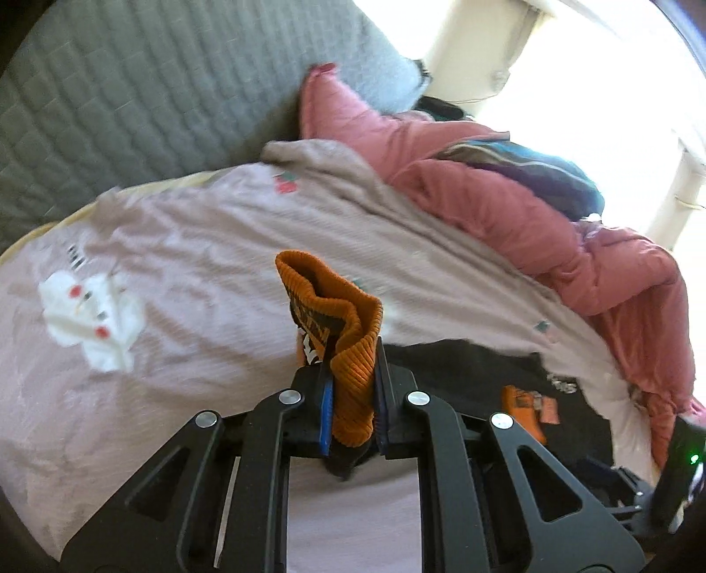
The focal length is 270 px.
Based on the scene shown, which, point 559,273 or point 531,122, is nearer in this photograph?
point 559,273

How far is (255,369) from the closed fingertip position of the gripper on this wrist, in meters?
0.112

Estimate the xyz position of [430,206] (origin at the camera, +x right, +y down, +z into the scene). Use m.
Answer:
(0.160, -0.153, 0.523)

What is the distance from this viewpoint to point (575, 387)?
0.345 m

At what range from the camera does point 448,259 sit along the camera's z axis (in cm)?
48.3

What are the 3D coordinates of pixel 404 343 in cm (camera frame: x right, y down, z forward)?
(5.9, 6.9, 29.8)

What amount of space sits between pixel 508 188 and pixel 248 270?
551 millimetres

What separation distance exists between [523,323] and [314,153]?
20.03 inches

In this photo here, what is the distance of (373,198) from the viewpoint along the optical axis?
52.4 centimetres

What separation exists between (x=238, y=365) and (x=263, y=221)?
0.196m

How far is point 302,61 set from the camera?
19.09 inches

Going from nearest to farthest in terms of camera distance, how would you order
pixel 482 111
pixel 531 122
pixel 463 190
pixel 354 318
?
pixel 354 318
pixel 463 190
pixel 531 122
pixel 482 111

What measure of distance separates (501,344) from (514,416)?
131mm

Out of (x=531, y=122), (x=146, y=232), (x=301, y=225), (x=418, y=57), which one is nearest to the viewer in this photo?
(x=146, y=232)

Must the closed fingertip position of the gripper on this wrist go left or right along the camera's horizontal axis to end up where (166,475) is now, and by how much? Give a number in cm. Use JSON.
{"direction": "left", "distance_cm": 4.4}

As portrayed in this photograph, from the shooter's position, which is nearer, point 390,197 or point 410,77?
point 390,197

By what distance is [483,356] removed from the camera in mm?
319

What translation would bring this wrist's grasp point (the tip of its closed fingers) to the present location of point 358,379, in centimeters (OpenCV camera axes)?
(0.3, -0.2, -4.3)

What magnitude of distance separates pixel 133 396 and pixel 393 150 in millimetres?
664

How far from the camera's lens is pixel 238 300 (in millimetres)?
250

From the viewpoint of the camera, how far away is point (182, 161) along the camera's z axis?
14.51 inches

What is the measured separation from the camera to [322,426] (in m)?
0.067

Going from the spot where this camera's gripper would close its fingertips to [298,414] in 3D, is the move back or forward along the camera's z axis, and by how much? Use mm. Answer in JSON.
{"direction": "back", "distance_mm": 60}

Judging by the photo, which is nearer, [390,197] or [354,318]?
[354,318]

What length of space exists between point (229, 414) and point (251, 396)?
2.3cm

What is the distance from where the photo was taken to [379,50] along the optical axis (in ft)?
2.471

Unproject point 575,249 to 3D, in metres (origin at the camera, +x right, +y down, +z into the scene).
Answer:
(0.542, -0.077, 0.494)
